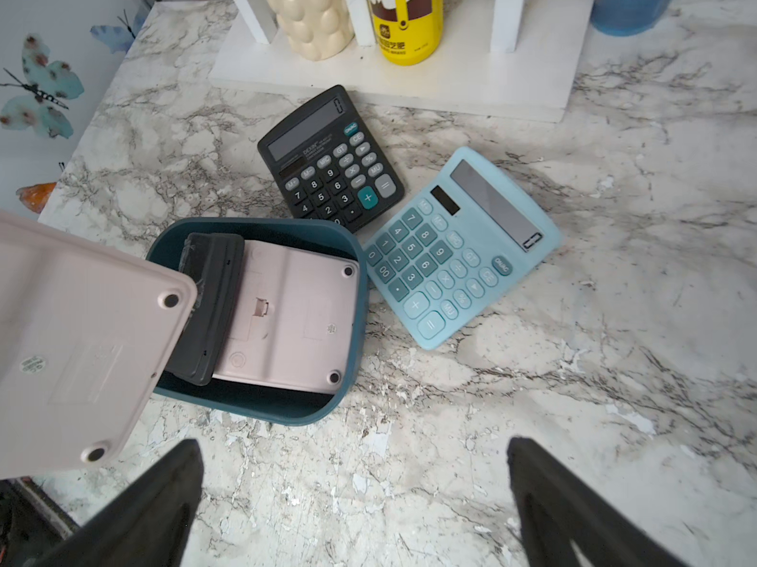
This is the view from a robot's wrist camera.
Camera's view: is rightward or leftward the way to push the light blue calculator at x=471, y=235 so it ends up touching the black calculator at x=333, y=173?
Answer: leftward
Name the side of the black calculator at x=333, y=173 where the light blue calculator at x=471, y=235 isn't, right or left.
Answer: left
